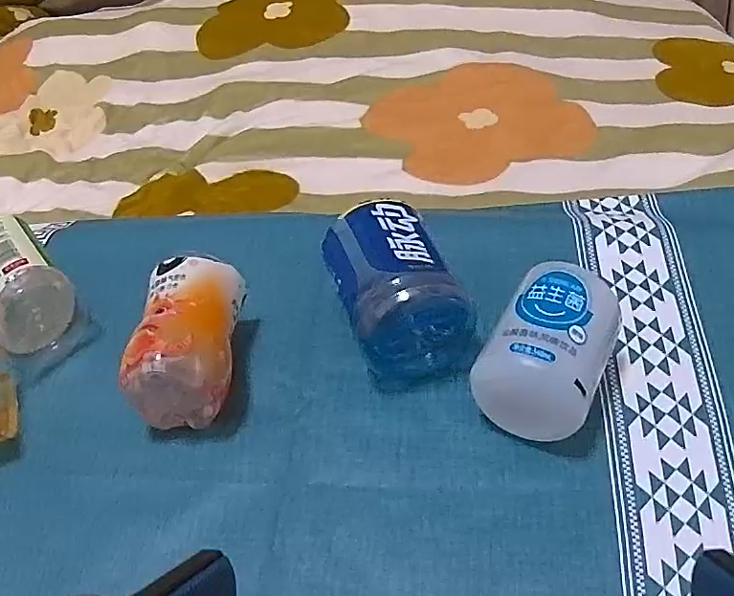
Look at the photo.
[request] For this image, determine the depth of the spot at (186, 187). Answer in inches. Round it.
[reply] approximately 34 in
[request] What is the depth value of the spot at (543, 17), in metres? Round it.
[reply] approximately 1.08 m
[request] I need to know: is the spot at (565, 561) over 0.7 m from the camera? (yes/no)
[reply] no
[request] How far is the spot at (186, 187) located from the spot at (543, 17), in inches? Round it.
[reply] approximately 25 in
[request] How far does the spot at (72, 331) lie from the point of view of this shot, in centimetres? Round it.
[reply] approximately 44 cm
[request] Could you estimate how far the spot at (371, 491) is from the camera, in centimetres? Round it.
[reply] approximately 34 cm
